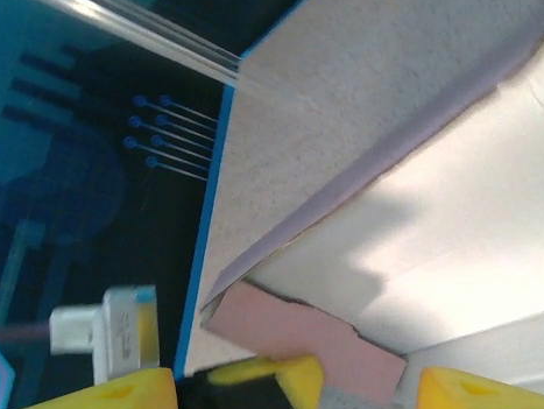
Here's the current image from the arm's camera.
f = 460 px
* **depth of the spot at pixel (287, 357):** 25.0cm
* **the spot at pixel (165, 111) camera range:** 76.0cm
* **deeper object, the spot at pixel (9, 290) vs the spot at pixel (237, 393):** the spot at pixel (9, 290)
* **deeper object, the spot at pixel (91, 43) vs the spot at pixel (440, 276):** the spot at pixel (91, 43)
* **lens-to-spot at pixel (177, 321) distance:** 69.9cm
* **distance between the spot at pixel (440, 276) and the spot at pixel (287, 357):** 9.5cm
